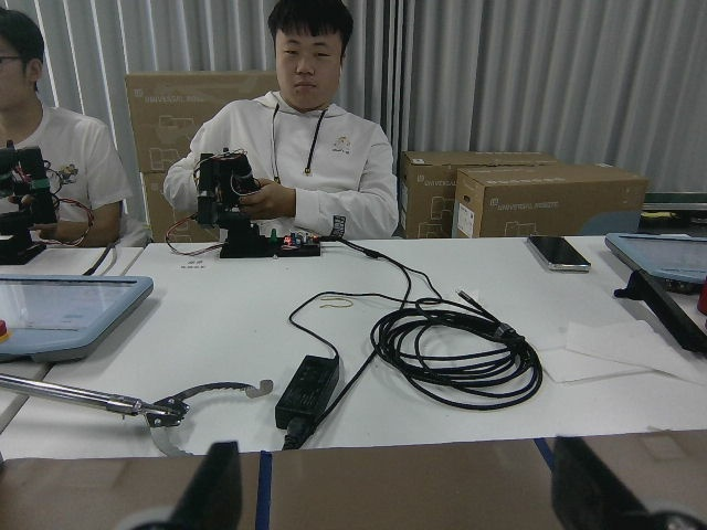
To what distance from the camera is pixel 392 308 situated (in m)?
0.824

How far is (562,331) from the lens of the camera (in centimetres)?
76.1

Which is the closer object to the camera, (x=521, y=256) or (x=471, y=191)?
(x=521, y=256)

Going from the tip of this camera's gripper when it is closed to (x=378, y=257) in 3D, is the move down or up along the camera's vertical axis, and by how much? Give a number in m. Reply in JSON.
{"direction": "up", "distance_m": 0.072}

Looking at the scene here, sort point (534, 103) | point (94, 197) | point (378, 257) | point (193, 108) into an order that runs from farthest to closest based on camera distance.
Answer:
point (534, 103) → point (193, 108) → point (94, 197) → point (378, 257)

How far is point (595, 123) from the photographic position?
3.325 metres

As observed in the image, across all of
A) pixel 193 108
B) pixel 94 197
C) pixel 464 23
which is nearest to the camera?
pixel 94 197

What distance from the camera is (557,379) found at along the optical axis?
656mm

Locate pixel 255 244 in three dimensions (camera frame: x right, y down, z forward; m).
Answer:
(-0.199, -0.041, 1.024)

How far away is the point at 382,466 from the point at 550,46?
10.806ft

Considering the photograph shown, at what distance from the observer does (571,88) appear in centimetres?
322.7

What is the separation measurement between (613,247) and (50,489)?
99.4 cm

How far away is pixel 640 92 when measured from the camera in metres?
3.267

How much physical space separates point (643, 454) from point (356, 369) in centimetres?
34.2

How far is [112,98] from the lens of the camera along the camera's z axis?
9.719 ft

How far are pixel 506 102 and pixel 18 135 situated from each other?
2.739 meters

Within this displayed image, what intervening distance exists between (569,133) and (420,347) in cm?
308.3

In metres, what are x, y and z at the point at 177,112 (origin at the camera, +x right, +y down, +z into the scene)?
(-0.903, -0.774, 2.599)

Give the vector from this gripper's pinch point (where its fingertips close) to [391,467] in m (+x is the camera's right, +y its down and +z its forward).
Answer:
(0.017, 0.108, 0.259)

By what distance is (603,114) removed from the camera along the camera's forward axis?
3.306 meters

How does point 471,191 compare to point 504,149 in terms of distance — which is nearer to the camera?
point 471,191

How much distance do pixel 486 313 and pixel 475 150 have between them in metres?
2.750

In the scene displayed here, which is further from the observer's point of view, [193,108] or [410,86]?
[410,86]

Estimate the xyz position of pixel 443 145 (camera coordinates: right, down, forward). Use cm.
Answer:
(56.2, -76.8, 329.2)

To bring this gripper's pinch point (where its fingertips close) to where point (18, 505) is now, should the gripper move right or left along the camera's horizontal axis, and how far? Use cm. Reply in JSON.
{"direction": "left", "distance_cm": 26.4}

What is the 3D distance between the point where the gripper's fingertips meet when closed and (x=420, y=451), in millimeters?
297

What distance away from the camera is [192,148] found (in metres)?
1.394
